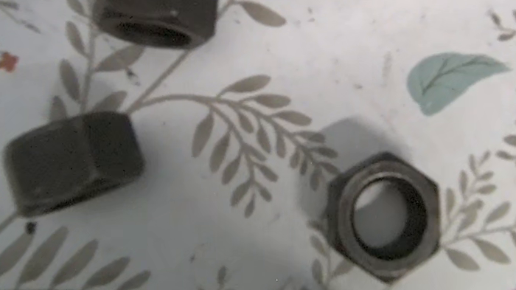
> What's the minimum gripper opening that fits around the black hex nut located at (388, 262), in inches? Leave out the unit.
0.9
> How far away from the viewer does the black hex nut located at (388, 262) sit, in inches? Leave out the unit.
3.6
